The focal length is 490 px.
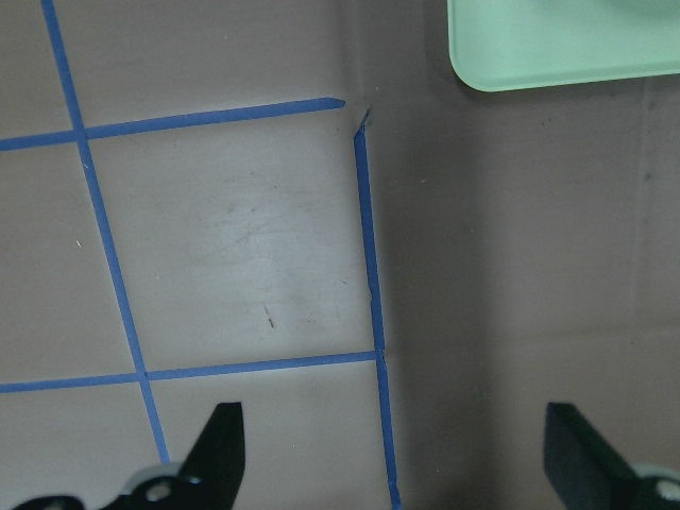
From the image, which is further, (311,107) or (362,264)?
(362,264)

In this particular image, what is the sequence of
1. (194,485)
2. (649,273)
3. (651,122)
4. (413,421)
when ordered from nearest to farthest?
(194,485) → (651,122) → (649,273) → (413,421)

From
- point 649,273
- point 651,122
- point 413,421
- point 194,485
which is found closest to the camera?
point 194,485

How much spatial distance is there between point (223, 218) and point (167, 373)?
172 mm

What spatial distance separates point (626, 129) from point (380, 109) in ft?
0.69

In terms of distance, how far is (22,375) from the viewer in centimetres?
49.4

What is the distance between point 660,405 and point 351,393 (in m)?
0.31

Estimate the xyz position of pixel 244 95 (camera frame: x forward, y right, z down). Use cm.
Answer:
(41.3, -8.4, -13.4)

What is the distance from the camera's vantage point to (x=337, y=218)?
44.1 cm

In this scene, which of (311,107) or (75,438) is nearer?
(311,107)

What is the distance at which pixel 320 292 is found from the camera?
1.516 feet

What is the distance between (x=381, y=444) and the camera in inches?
20.03

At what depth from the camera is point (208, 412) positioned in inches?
19.75

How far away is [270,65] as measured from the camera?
40.6 cm

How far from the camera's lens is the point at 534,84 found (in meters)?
0.40

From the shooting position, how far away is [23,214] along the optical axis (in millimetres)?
446

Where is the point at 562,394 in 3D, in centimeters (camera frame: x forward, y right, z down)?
(48.9, 21.7, 14.0)

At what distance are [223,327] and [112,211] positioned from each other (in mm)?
147

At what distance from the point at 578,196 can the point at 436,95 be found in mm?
154

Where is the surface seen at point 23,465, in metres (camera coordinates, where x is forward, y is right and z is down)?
(0.525, -0.345, 0.228)

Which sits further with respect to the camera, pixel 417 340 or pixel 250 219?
pixel 417 340

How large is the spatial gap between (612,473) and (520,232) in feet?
1.16

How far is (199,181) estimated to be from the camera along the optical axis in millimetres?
434
